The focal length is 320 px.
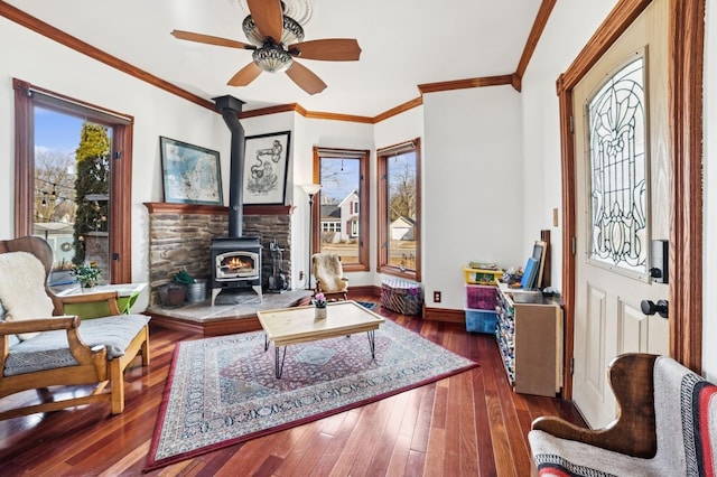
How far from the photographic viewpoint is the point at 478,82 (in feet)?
11.9

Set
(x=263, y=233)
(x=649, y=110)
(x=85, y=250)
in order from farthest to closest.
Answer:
(x=263, y=233) > (x=85, y=250) > (x=649, y=110)

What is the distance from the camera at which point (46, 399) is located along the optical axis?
7.00 feet

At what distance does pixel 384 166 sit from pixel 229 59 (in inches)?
101

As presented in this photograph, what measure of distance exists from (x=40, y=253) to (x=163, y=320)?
60.8 inches

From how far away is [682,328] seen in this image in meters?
1.02

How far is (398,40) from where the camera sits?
295 cm

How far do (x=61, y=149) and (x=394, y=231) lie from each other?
157 inches

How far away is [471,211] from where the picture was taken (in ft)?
12.2

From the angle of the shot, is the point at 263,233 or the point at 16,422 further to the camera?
the point at 263,233

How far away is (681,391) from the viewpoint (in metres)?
0.87

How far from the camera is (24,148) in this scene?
2.65 metres

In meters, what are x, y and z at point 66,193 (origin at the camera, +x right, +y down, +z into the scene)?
(-2.90, -0.45, 3.17)

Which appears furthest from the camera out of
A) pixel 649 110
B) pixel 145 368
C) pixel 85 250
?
pixel 85 250

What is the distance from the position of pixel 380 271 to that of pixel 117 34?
13.4 ft

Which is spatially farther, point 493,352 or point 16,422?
point 493,352

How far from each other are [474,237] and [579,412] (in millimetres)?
2044

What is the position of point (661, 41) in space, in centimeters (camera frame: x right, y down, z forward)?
(114, -74, 120)

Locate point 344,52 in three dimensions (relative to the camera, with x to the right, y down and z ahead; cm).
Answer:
(-11, -141, 240)

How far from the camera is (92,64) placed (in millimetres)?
3160

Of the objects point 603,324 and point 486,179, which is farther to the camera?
point 486,179

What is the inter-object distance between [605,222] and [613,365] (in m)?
0.99

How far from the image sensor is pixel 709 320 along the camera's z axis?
95 centimetres
